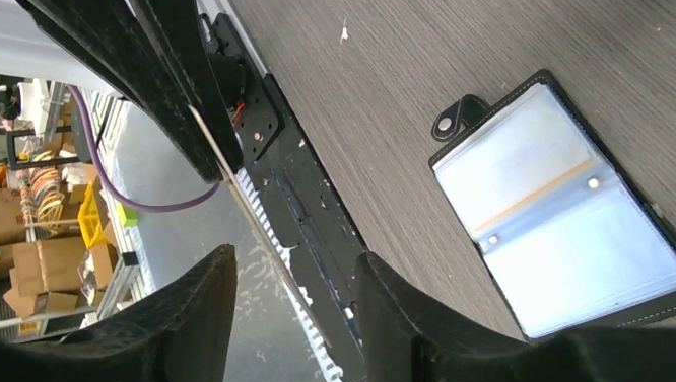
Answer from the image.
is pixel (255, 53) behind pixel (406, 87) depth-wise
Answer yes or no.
Yes.

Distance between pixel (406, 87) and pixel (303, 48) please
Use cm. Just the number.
14.2

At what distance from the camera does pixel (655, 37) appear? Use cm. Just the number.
25.2

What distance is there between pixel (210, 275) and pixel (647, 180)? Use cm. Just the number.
25.4

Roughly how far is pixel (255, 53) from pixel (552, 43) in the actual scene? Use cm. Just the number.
33.7

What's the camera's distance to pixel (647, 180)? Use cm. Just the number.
25.6

